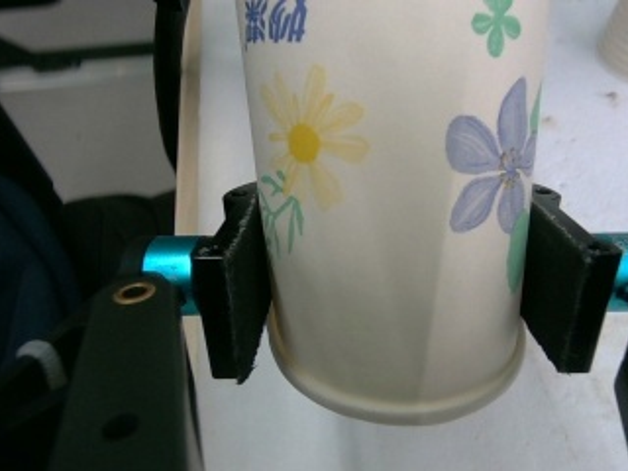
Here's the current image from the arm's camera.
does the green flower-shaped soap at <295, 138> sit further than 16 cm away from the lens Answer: I can't answer that: there isn't a green flower-shaped soap in the photo.
Give a pixel on any cup, and its distance along the optical axis in cm. Answer: <393, 197>, 7.2 cm
How far away does the point at <426, 42> sit from the point where this was shot? (Unit: cm) Tell me briefly. Answer: Roughly 6.4 cm.
